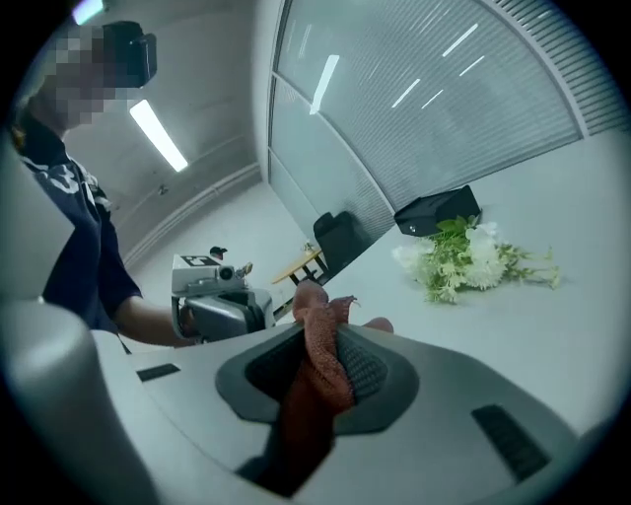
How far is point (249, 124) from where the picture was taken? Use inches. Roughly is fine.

~71 inches

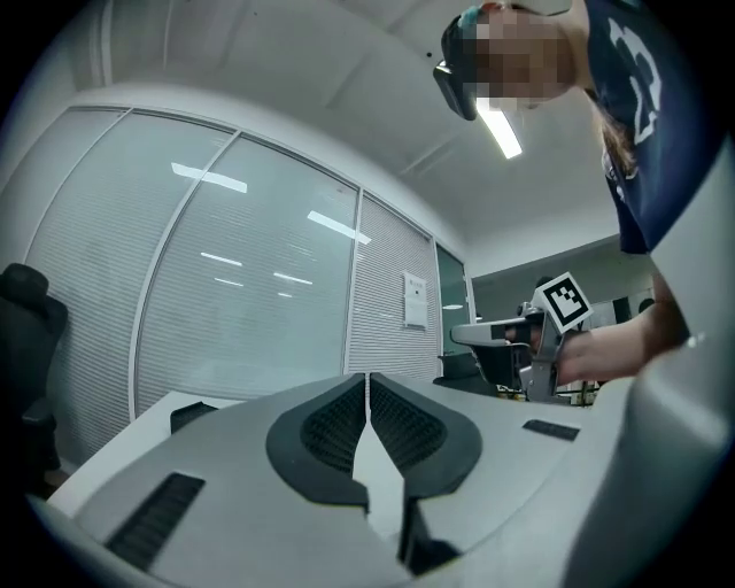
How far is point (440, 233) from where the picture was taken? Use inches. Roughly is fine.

~87 inches

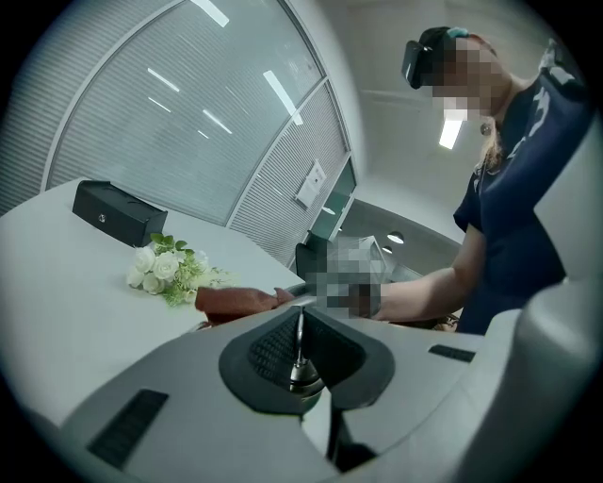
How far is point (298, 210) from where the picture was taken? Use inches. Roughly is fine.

~60 inches

